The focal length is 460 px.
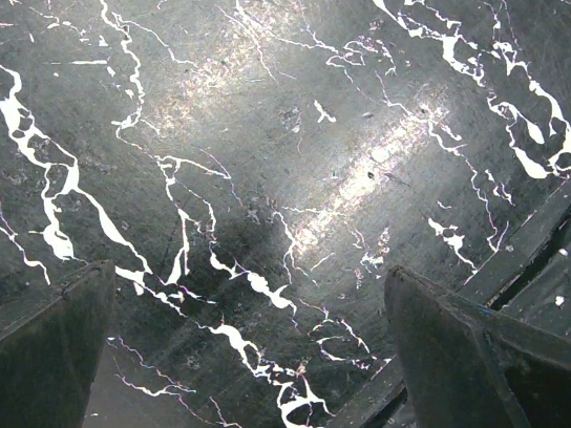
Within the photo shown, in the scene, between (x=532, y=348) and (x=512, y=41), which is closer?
(x=532, y=348)

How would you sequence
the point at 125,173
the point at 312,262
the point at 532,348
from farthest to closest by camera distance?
the point at 312,262, the point at 125,173, the point at 532,348

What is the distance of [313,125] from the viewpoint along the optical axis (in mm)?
254

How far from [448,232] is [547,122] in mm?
87

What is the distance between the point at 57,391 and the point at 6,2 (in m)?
0.212

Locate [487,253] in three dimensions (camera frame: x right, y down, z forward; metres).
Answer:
(0.120, 0.023, 0.277)

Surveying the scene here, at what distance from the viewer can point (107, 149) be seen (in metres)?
0.237

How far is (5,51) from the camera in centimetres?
22.5

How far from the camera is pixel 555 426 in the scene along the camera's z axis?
0.069 meters

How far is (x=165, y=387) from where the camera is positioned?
9.96 inches

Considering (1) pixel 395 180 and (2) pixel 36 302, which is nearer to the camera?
(2) pixel 36 302

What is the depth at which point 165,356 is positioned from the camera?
0.251m

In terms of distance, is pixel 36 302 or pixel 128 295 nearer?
pixel 36 302

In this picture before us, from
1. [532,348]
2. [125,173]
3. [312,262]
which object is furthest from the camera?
[312,262]

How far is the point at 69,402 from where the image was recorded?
11.1 cm

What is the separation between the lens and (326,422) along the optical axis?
0.886 feet

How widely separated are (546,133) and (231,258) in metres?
0.199

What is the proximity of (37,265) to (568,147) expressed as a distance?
0.312 metres

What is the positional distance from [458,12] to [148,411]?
287 mm

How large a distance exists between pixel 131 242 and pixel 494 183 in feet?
0.694

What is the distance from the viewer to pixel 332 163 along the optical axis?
0.257m

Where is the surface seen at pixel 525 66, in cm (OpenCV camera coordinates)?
(13.8, -8.5, 27.0)

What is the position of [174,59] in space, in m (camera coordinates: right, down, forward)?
(-0.059, -0.083, 0.239)
